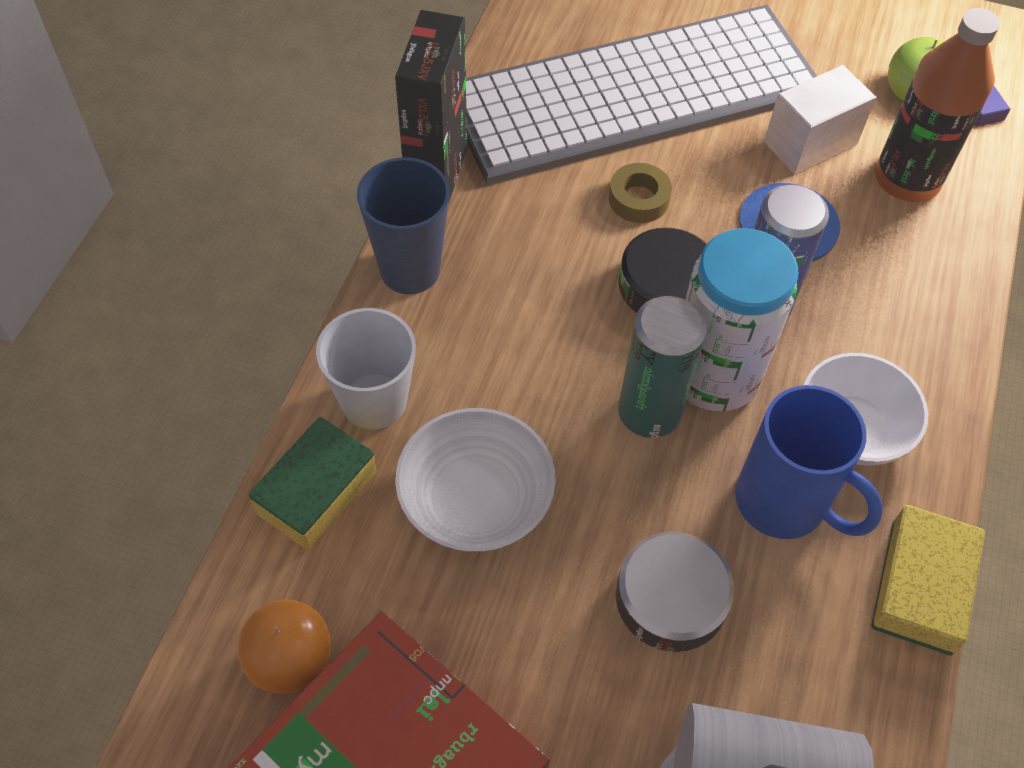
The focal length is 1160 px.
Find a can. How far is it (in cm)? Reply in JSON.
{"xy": [658, 265], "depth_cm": 100.3}
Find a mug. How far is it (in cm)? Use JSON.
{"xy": [810, 443], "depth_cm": 91.0}
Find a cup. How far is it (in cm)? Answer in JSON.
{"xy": [405, 205], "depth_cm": 100.6}
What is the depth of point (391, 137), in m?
2.341
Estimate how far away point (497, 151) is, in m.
1.091
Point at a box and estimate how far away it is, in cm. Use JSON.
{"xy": [434, 93], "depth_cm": 94.7}
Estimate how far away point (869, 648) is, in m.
0.865
